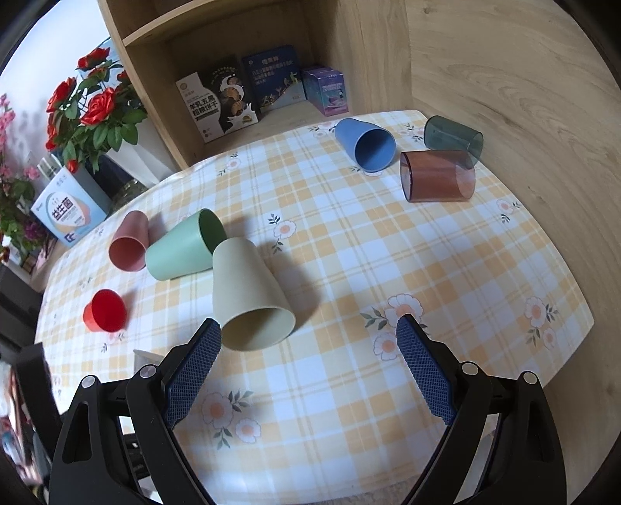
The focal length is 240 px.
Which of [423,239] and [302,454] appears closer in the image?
[302,454]

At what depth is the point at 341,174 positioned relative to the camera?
1.161ft

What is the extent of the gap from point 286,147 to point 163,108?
0.29 m

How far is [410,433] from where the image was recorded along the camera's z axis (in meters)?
0.15

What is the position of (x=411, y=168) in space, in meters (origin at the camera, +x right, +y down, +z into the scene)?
(0.124, -0.106, 0.251)

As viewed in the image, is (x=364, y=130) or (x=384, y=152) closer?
(x=364, y=130)

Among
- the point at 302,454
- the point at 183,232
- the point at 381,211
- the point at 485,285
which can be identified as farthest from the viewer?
the point at 381,211

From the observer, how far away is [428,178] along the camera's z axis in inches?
9.96

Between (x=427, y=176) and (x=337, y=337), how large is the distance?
0.21 metres

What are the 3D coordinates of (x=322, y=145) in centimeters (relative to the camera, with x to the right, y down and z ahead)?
(3.0, -21.4, 41.9)

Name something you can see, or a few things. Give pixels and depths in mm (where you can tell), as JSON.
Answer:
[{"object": "beige cup", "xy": [248, 295], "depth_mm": 186}, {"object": "rose vase", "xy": [92, 113]}, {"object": "cloth", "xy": [349, 253], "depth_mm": 271}]

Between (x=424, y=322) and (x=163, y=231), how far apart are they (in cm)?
42.2

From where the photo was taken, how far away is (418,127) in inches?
15.97

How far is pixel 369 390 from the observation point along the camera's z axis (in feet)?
0.60

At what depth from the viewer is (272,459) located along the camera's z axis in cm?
16.0

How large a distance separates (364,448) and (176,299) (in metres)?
0.28

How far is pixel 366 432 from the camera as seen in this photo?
163 mm

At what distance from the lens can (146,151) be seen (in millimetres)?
396
